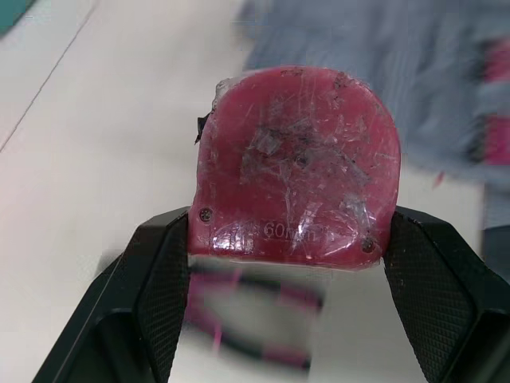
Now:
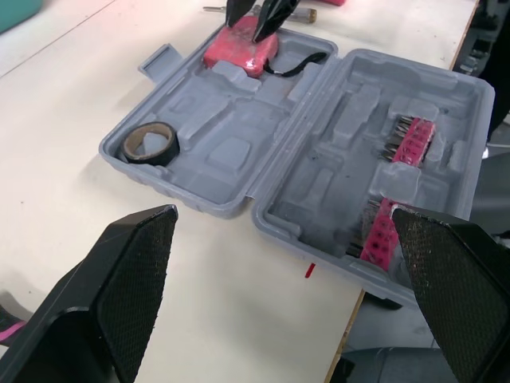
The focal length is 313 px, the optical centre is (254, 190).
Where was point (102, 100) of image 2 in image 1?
[187, 64]
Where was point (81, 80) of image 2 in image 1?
[151, 45]
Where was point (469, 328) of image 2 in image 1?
on the gripper
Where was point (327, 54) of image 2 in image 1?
out of view
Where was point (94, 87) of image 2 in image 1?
[170, 51]
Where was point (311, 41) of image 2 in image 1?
out of view
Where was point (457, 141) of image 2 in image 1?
out of view
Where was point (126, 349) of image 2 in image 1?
on the gripper
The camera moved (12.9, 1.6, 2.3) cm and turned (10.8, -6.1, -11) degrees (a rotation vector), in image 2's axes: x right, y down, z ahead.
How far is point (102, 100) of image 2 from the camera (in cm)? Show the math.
Same point in image 1: (187, 64)
Lens distortion: small
Corrected for the turn = (187, 64) rotated by (-10.8, 6.1, 11) degrees = (242, 123)
Disparity in x = 242 - 102 = 140 px
Pixels from centre = 242 - 254 = -12 px
Depth = (focal length * move right - pixels from centre * move ahead) / disparity = (313 * 12.9 - (-12) * 2.3) / 140 = (4037.7 - (-27.6)) / 140 = 4065.3 / 140 = 29.0 cm
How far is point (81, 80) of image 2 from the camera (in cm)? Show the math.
Same point in image 1: (151, 45)
Lens distortion: small
Corrected for the turn = (151, 45) rotated by (-10.8, 6.1, 11) degrees = (214, 102)
Disparity in x = 214 - 81 = 133 px
Pixels from centre = 214 - 254 = -40 px
Depth = (focal length * move right - pixels from centre * move ahead) / disparity = (313 * 12.9 - (-40) * 2.3) / 133 = (4037.7 - (-92)) / 133 = 4129.7 / 133 = 31.1 cm
